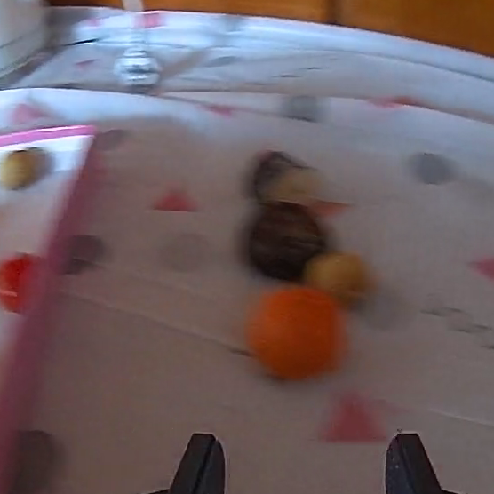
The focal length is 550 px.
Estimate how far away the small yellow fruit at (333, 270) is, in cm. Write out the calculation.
Real size ≈ 2.9 cm
Opposite edges: (313, 259), (368, 291)
Size in pixels = √((368 − 313)² + (291 − 259)²) = 64 px
Distance from the camera = focal length × real size / size in pixels = 550 × 2.9 / 64 = 24.9 cm
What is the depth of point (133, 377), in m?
0.223
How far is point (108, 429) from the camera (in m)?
0.205
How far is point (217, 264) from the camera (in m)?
0.273
